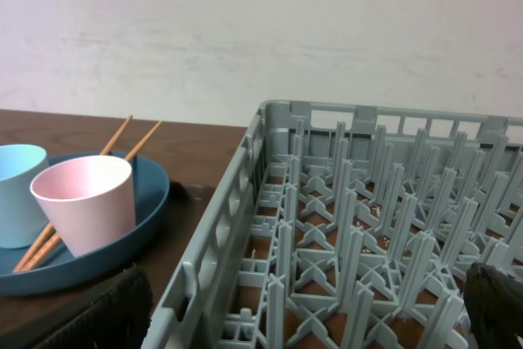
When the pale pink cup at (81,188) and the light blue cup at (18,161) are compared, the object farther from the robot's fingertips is the light blue cup.
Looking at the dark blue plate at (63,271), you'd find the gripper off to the right in this shot.
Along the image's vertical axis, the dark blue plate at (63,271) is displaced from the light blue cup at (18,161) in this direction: down.
